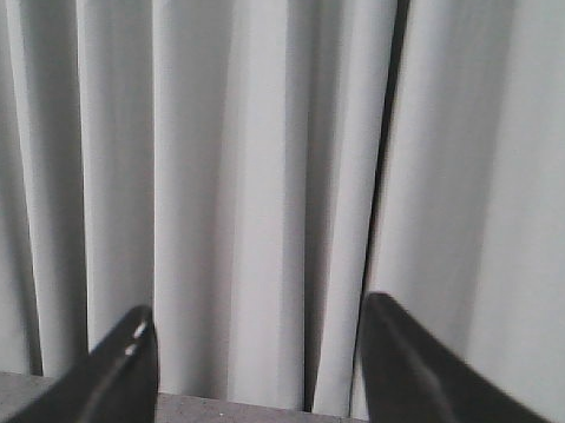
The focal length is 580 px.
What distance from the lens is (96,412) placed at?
0.247 ft

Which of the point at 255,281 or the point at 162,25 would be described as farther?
the point at 255,281

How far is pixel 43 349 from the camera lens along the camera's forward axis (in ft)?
2.429

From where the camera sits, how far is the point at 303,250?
2.141 feet

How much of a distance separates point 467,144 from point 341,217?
151mm

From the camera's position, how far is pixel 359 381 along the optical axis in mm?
669

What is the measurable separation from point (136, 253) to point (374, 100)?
0.354 meters

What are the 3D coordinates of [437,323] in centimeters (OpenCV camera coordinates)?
(17.0, 12.3, 66.1)

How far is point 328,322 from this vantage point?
0.655 meters

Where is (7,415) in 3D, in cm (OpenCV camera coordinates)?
(-30.6, 22.7, 64.9)

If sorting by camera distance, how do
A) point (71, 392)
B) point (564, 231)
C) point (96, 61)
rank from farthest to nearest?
point (96, 61), point (564, 231), point (71, 392)

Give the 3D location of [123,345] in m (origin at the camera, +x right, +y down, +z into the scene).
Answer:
(-0.025, 0.021, 0.093)

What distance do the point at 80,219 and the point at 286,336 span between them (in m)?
0.300

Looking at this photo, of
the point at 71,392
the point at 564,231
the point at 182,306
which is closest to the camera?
the point at 71,392

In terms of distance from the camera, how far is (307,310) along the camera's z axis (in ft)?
2.240

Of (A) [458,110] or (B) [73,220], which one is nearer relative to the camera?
(A) [458,110]

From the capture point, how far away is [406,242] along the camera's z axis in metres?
0.617

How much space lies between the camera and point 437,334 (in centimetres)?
66.5

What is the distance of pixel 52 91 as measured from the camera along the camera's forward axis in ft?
2.233

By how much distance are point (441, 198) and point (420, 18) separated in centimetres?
18.5

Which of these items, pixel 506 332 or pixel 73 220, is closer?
pixel 506 332

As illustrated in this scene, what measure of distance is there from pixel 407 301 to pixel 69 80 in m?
0.473

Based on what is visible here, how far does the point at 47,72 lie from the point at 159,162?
0.599 feet
